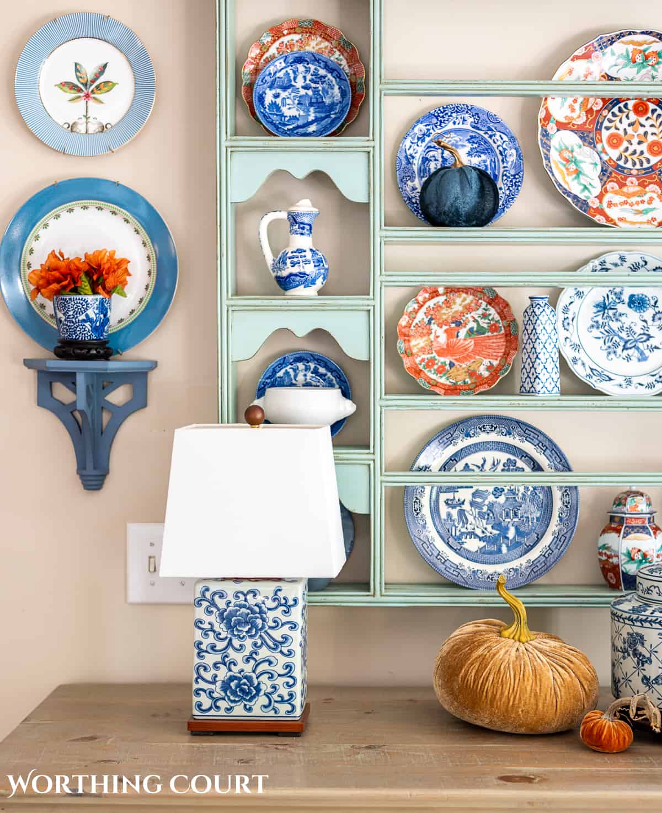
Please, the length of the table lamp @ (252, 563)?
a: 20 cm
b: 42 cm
b: 42 cm
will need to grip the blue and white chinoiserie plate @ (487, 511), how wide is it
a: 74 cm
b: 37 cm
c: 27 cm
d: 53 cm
c: 27 cm
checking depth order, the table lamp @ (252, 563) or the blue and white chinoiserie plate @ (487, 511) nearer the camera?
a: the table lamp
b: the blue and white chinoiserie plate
a: the table lamp
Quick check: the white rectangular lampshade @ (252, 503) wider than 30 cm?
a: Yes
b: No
b: No
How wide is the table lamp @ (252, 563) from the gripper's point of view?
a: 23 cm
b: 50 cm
a: 23 cm
